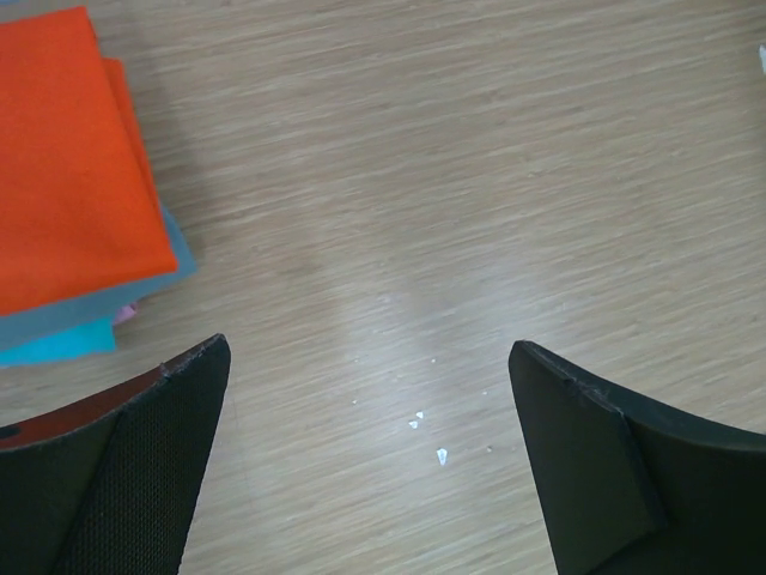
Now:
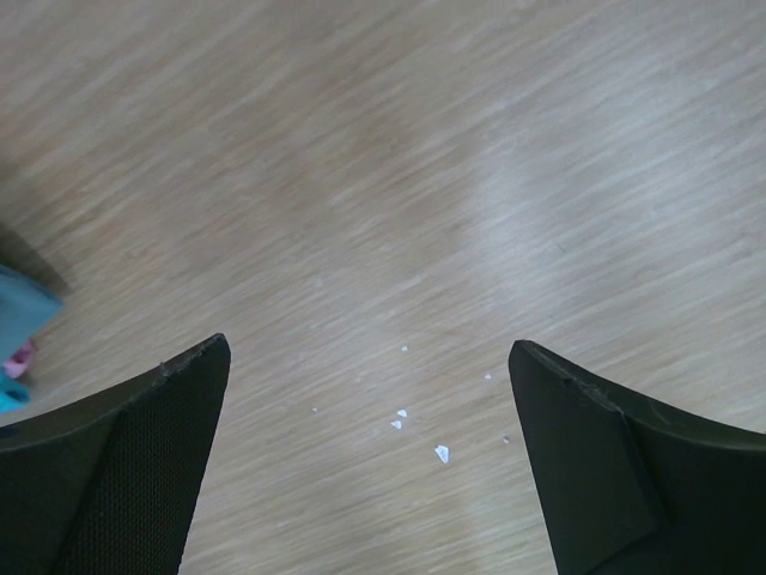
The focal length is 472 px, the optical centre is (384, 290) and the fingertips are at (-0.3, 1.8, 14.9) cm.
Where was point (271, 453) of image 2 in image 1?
[305, 439]
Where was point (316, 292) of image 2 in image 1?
[383, 306]
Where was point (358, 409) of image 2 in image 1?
[388, 406]
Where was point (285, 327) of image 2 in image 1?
[353, 328]
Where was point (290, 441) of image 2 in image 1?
[325, 429]
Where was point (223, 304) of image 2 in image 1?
[313, 301]
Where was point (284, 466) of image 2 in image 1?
[312, 454]
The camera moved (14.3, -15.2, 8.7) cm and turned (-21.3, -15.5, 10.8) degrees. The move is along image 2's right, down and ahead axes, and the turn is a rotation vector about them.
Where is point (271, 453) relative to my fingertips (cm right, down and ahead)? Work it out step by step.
Match in image 1: (305, 439)
Lens distortion: small
With the camera's turn undone = (305, 439) rotated by (21.3, 15.5, -10.8) degrees = (447, 258)
Shift in y = 258 - 453 = -195 px
Pixels from centre = 258 - 290 = -32 px
Depth = (focal length × move down - pixels from centre × move ahead) / shift = (472 × (-15.2) - (-32) × 8.7) / (-195) = (-7174.4 - (-278.4)) / (-195) = -6896 / (-195) = 35.4 cm
Right of the camera = (x - centre x) × depth / focal length = (271 - 384) × 35.4 / 472 = -8.5 cm
Down from the camera = (y - centre y) × depth / focal length = (453 - 290) × 35.4 / 472 = 12.2 cm
From the fingertips = (right, down, depth) - fingertips = (-8.5, 12.2, 35.4) - (-0.3, 1.8, 14.9) = (-8.2, 10.4, 20.5) cm
Between the fingers? no
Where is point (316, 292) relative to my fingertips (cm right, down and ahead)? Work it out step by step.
Match in image 1: (383, 306)
Lens distortion: small
With the camera's turn undone = (383, 306) rotated by (21.3, 15.5, -10.8) degrees = (504, 108)
Shift in x = 504 - 316 = 188 px
Pixels from centre = 504 - 384 = 120 px
Depth = (focal length × move right - pixels from centre × move ahead) / shift = (472 × 14.3 - 120 × 8.7) / 188 = (6749.6 - 1044) / 188 = 5705.6 / 188 = 30.3 cm
Right of the camera = (x - centre x) × depth / focal length = (316 - 384) × 30.3 / 472 = -4.4 cm
Down from the camera = (y - centre y) × depth / focal length = (292 - 290) × 30.3 / 472 = 0.1 cm
From the fingertips = (right, down, depth) - fingertips = (-4.4, 0.1, 30.3) - (-0.3, 1.8, 14.9) = (-4.1, -1.7, 15.4) cm
Between the fingers? no
